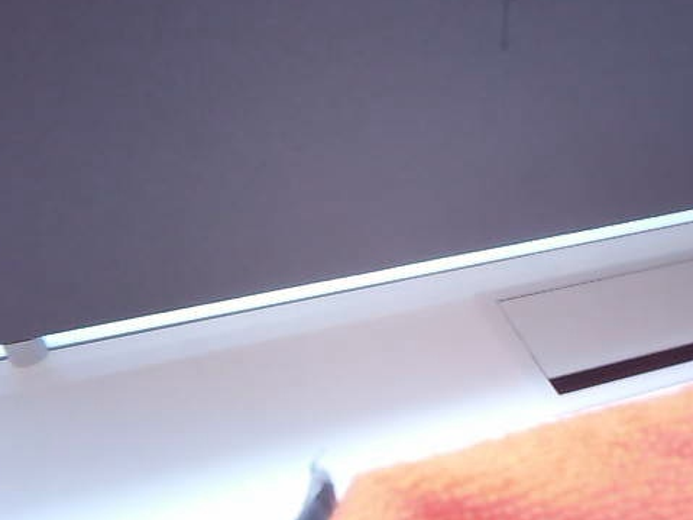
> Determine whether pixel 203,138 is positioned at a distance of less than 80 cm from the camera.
Yep
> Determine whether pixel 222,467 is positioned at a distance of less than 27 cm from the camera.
Nope
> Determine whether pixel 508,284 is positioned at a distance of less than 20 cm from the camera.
Nope
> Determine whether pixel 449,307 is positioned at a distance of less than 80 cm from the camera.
Yep
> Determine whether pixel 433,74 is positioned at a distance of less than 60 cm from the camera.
Yep
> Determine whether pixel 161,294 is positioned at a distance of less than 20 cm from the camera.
Nope
